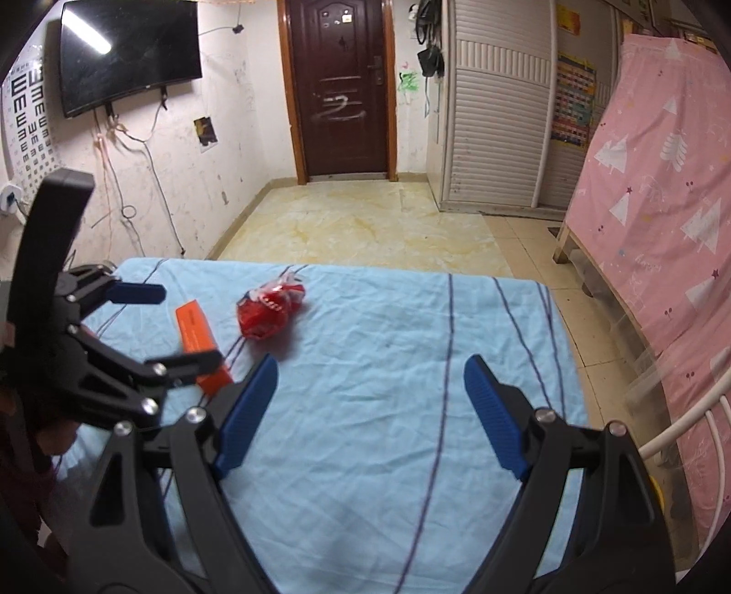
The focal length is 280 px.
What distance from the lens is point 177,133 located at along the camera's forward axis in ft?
3.443

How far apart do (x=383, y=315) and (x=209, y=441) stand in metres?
0.176

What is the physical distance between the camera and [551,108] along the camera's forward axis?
1267 mm

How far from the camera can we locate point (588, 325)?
42.29 inches

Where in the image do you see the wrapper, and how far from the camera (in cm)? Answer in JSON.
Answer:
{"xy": [270, 311], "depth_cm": 19.8}

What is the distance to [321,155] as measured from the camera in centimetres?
224.9

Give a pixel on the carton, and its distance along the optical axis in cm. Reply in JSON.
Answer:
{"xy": [197, 331], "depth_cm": 19.1}

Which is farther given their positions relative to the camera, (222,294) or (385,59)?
(385,59)

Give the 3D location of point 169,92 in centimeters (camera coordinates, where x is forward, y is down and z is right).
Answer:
(88.3, -99.4, -102.2)

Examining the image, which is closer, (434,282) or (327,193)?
(434,282)

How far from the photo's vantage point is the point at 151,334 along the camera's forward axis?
215 mm

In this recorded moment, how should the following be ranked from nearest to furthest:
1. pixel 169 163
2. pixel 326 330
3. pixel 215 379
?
pixel 215 379 → pixel 326 330 → pixel 169 163

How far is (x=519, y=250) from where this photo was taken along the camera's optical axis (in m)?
1.538

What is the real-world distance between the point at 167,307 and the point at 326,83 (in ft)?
7.565

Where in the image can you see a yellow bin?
(658, 491)

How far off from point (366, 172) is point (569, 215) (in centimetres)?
171.1

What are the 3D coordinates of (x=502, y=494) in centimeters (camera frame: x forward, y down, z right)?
(11.9, 12.1, 7.7)

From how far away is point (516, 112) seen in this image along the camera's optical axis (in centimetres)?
134.4

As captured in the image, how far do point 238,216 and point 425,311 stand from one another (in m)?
2.001

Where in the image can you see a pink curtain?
[662,182]

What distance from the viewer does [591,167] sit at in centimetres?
99.6
